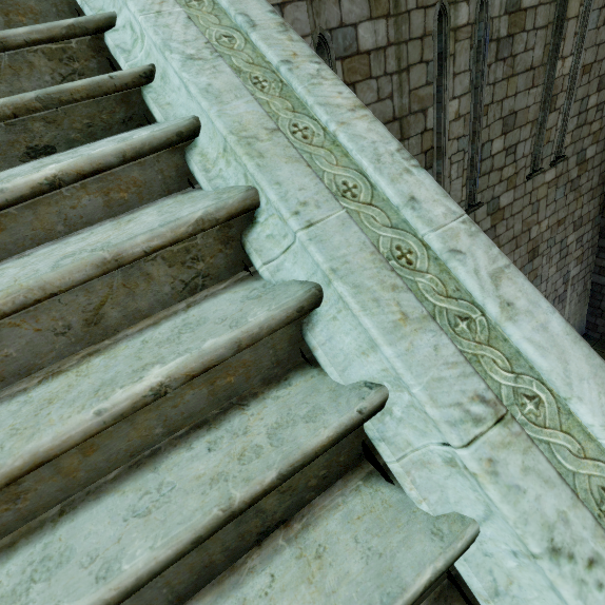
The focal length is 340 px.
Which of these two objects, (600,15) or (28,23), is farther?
(600,15)

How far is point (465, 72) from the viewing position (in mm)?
5712

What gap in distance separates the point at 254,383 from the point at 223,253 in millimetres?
453

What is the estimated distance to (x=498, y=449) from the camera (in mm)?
811

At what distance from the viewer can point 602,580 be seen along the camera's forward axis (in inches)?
28.6

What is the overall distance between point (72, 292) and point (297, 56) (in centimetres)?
119

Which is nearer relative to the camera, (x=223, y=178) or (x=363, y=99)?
(x=223, y=178)

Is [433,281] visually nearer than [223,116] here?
Yes

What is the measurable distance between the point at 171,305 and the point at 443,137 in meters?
6.49

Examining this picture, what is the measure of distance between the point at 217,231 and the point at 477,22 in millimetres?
6815

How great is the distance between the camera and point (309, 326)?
1.06 meters

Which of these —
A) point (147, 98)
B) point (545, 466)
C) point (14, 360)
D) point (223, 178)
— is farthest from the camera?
point (147, 98)

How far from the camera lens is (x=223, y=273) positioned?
1202 millimetres

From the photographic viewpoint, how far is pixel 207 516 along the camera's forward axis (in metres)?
0.80

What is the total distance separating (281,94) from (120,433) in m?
1.26

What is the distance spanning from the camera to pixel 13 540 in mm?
842

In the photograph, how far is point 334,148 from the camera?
1196 millimetres

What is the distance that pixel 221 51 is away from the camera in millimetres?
1329

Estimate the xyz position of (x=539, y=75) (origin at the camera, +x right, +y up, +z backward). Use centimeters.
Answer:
(476, 457, -673)

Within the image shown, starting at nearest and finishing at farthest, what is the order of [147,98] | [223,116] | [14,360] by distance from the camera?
[14,360], [223,116], [147,98]

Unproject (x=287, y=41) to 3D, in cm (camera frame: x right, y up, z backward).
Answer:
(-6, 104, -135)

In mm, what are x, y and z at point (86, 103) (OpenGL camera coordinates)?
(-837, 772, -1322)

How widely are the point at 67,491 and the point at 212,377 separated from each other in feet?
1.50
